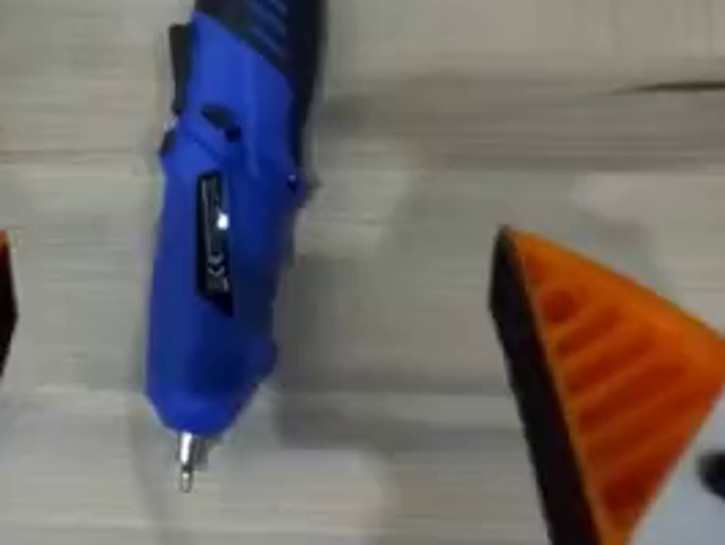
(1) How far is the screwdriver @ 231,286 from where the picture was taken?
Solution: 35.1 centimetres
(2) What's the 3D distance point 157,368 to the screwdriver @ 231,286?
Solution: 4.1 centimetres
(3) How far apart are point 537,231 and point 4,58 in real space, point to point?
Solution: 22.1 centimetres
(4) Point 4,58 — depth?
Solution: 37.9 centimetres
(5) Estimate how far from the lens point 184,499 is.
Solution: 40.2 centimetres
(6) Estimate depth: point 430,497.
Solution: 40.9 centimetres
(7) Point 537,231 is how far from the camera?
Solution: 40.2 centimetres
